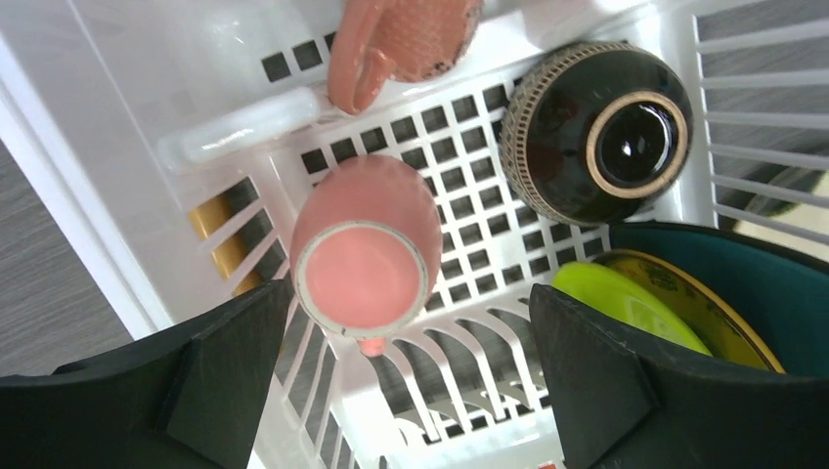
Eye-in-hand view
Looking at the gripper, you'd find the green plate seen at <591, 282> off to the right in this shot.
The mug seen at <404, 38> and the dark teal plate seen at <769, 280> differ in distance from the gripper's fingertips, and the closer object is the mug.
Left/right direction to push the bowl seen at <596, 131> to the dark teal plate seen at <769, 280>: right.
